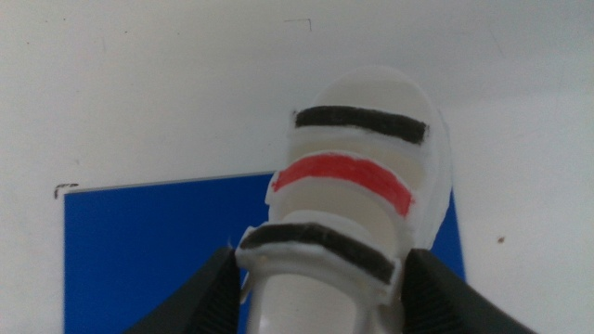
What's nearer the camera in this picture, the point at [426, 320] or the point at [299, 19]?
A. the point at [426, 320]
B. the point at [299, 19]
A

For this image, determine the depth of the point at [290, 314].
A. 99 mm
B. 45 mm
A

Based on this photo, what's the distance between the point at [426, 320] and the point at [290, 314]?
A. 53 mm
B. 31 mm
B

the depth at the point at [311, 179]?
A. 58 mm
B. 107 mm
B

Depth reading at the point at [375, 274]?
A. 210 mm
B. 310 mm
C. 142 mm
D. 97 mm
D

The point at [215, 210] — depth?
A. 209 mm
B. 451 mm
A

